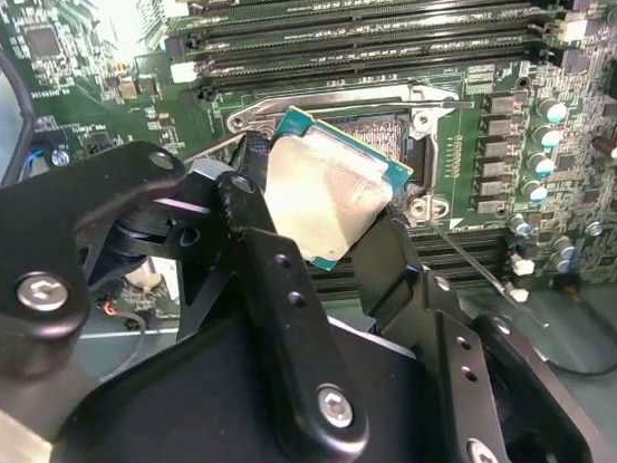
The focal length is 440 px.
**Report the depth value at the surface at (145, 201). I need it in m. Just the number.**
0.093

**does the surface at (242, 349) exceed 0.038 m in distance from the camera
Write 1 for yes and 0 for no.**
1

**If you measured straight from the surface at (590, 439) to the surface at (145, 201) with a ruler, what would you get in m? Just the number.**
0.102

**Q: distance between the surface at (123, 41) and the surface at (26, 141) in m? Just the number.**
0.058

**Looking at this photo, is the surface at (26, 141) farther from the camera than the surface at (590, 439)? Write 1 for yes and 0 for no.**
1

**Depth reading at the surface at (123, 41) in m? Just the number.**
0.177

